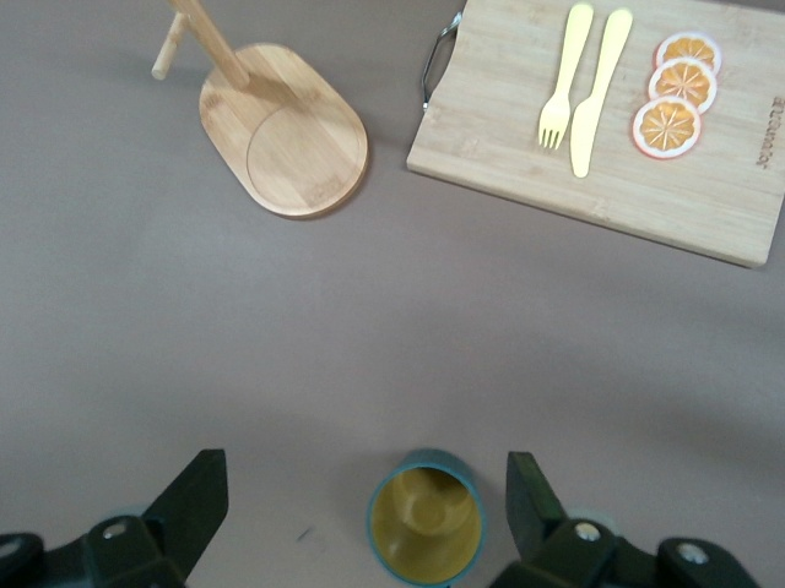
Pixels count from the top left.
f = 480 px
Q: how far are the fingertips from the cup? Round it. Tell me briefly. Around 26 centimetres to the cup.
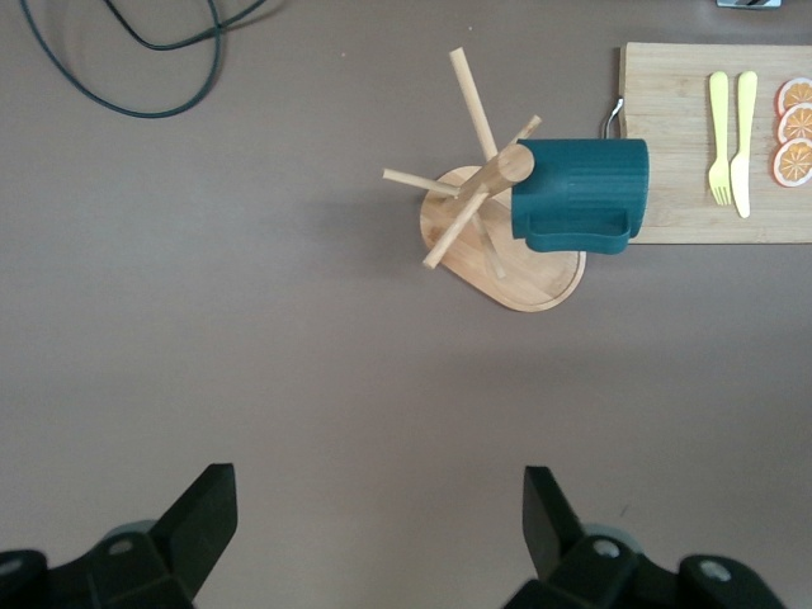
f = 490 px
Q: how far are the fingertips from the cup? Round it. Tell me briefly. Around 27 centimetres to the cup.
